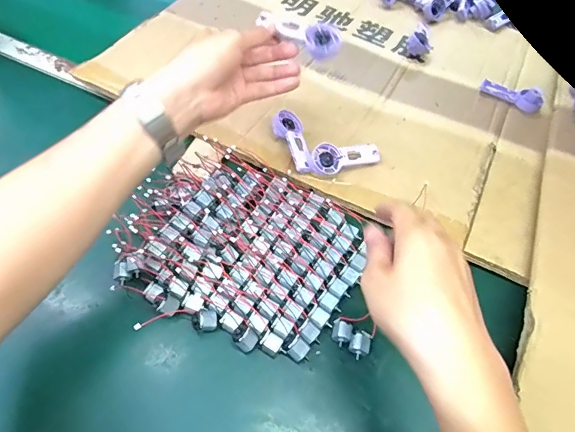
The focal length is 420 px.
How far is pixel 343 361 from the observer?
1.376 feet

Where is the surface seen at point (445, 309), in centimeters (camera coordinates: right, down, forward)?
(10.1, 6.0, 26.7)

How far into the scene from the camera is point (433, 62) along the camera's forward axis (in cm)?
70.3

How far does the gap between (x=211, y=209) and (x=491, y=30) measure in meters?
0.638

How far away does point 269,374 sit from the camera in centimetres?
41.4

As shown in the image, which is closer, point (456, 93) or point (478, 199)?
point (478, 199)

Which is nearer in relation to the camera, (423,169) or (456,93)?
(423,169)

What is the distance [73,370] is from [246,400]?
0.574 ft

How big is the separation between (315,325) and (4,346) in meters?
0.308

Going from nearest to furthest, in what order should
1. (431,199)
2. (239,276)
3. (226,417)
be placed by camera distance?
(226,417) → (239,276) → (431,199)

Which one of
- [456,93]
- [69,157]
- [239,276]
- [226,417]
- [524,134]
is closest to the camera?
[69,157]

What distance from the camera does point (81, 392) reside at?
0.405 m

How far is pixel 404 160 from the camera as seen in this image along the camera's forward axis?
55.8 cm

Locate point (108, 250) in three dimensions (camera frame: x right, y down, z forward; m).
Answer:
(-0.200, 0.038, 0.468)

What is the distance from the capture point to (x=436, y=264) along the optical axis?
283 mm

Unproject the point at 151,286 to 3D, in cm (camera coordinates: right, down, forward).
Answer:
(-14.3, 7.4, 44.0)

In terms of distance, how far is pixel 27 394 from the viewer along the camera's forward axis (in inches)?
15.57

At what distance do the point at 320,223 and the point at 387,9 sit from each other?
513 mm

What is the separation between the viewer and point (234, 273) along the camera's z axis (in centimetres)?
45.0

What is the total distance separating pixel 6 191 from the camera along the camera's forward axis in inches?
13.04

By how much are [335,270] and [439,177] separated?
200 millimetres

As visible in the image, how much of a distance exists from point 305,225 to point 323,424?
0.209 meters
